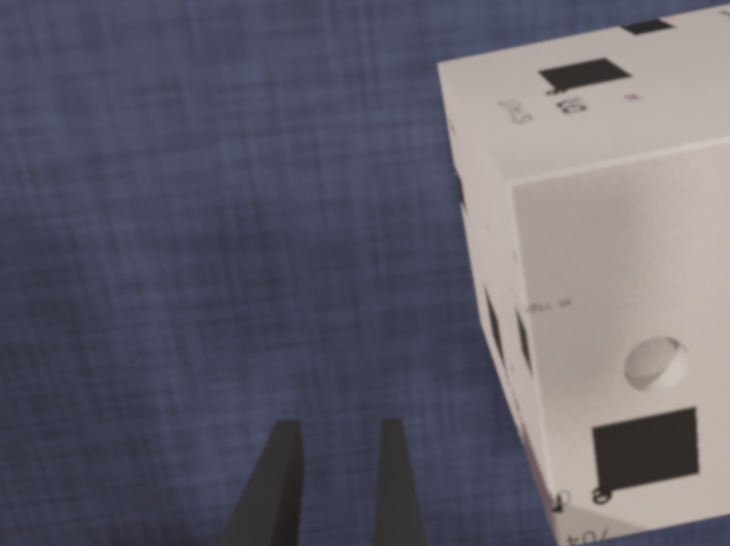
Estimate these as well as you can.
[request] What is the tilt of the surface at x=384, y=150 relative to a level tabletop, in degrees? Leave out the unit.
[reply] 0
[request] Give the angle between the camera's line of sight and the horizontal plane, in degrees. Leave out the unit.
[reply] 63
